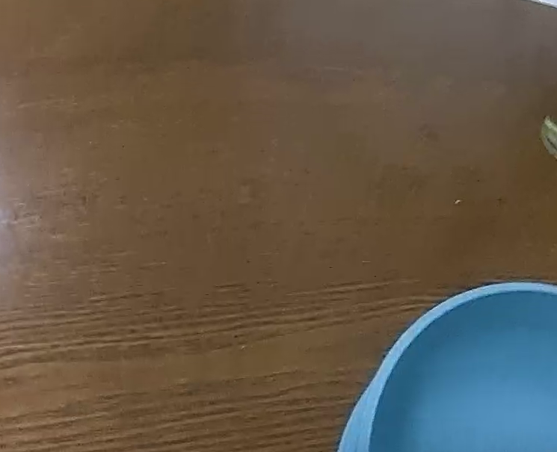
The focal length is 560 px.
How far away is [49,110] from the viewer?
0.356 metres

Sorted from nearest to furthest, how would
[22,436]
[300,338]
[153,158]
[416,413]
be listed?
[416,413], [22,436], [300,338], [153,158]

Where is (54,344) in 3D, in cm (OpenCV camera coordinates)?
(-11.1, 5.3, 25.4)

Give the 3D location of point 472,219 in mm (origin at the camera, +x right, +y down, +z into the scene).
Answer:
(125, -7, 349)

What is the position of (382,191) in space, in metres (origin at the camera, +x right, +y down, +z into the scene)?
(0.065, -0.022, 0.349)

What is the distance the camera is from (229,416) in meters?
0.244

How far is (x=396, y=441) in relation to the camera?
0.590 ft

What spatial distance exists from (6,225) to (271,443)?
19.1 cm

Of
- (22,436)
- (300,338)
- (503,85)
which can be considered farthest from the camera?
(503,85)

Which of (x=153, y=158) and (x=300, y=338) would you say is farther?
(x=153, y=158)

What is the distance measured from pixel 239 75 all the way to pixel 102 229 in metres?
0.166

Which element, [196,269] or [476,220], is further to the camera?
[476,220]

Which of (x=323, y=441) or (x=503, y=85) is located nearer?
(x=323, y=441)

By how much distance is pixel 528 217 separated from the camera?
1.185ft

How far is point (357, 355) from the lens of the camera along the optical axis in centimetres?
27.3

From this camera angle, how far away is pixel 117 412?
0.779 feet

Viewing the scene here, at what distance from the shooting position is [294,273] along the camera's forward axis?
0.980ft

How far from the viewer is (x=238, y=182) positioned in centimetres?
33.5

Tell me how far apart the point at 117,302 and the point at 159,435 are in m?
0.073

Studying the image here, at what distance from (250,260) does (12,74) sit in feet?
0.803

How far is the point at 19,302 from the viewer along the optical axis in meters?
0.265

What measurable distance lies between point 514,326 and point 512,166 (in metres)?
0.235

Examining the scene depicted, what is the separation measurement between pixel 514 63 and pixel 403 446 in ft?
1.441
